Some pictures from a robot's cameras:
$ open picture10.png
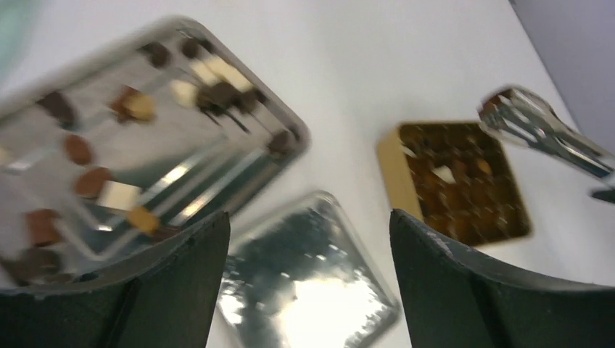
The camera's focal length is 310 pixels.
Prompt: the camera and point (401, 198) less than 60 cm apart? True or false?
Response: true

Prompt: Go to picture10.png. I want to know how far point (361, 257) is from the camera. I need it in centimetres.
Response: About 39.6 cm from the camera.

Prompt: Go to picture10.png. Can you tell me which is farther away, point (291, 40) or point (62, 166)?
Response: point (291, 40)

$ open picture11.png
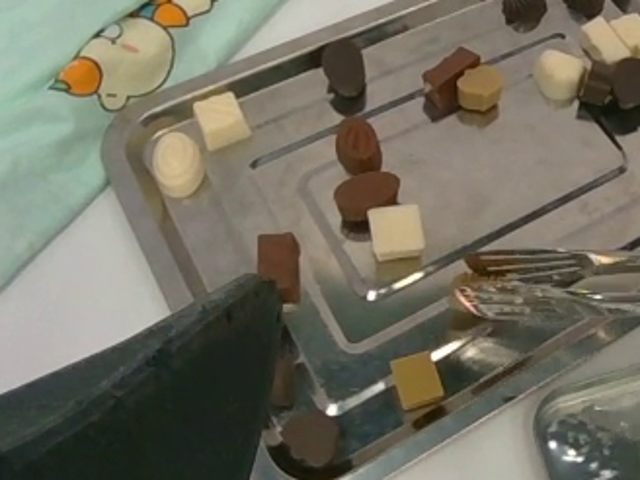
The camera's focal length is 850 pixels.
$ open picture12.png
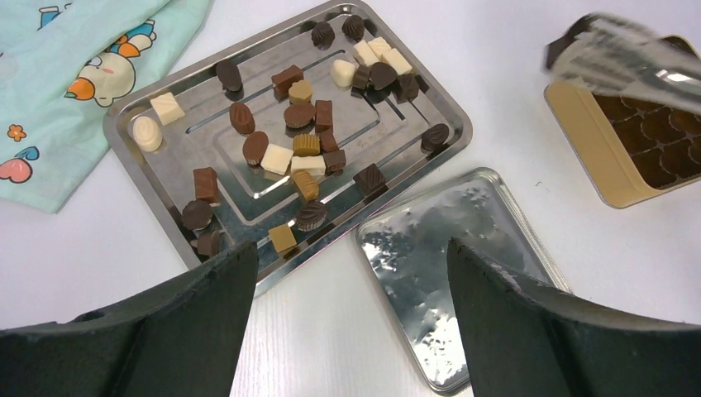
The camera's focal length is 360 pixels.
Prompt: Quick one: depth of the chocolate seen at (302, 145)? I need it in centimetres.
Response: Its depth is about 37.2 cm.

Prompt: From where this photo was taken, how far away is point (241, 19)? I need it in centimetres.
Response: I'd estimate 44.3 cm.

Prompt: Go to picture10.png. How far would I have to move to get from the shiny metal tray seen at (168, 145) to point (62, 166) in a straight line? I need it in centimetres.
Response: Roughly 10.7 cm.

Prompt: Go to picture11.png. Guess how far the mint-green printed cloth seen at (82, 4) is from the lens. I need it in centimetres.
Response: Maybe 51.7 cm.

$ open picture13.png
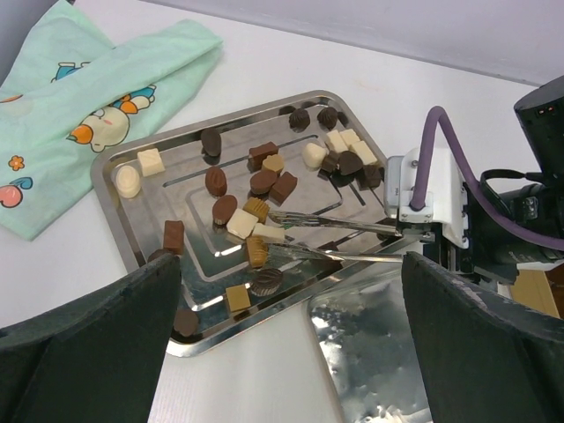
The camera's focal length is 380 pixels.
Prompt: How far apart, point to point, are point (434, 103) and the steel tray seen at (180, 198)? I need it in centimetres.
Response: Close to 41.9 cm.

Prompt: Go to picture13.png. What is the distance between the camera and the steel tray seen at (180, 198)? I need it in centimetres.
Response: The steel tray seen at (180, 198) sits about 44.2 cm away.

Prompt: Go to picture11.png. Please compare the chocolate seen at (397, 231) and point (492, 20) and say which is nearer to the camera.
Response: The chocolate seen at (397, 231) is in front.

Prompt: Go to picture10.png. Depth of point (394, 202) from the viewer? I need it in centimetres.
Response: 42.9 cm.

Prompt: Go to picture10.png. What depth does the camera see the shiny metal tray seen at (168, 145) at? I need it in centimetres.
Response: Roughly 37.2 cm from the viewpoint.

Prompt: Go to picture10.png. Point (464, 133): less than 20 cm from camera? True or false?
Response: false

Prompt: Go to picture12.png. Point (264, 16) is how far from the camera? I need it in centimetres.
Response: Roughly 45.0 cm.

